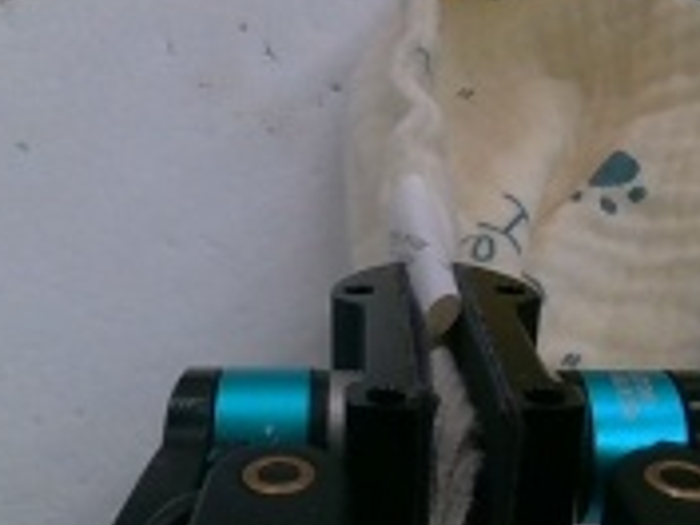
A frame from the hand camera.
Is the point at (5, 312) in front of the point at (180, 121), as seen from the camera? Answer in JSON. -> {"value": true}
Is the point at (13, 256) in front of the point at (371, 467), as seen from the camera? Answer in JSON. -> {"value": false}
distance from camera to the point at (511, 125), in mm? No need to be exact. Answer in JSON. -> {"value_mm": 169}
